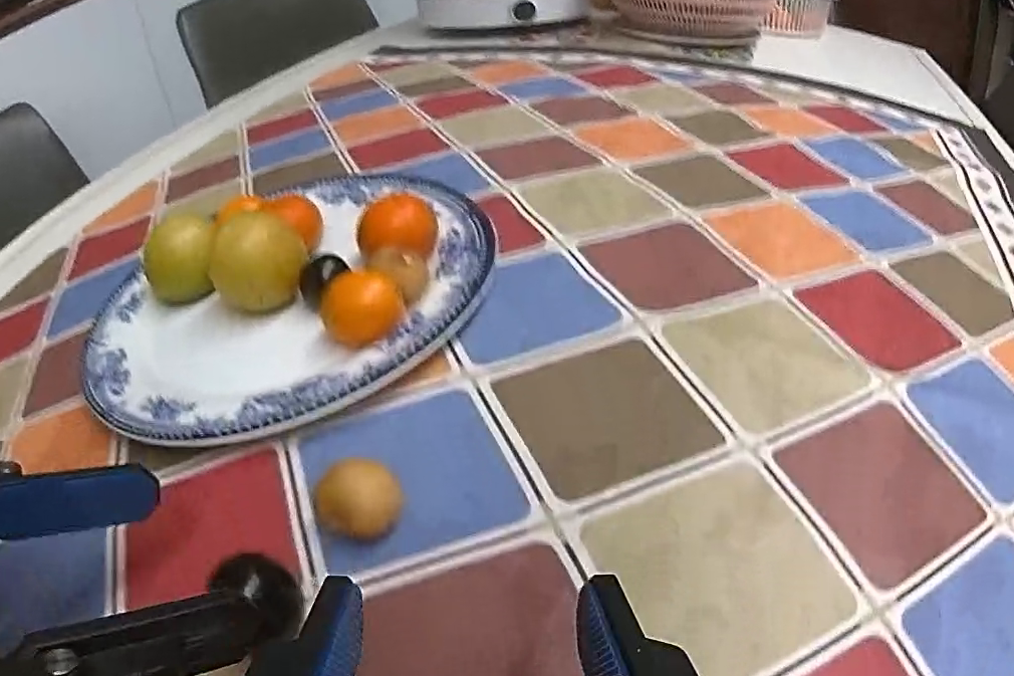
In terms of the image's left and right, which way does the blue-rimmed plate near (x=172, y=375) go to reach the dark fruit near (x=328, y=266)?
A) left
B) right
B
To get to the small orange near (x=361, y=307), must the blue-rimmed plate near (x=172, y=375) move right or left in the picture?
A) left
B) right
B
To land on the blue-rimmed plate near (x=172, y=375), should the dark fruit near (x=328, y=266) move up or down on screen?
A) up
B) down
B
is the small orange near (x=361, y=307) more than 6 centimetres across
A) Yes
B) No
B
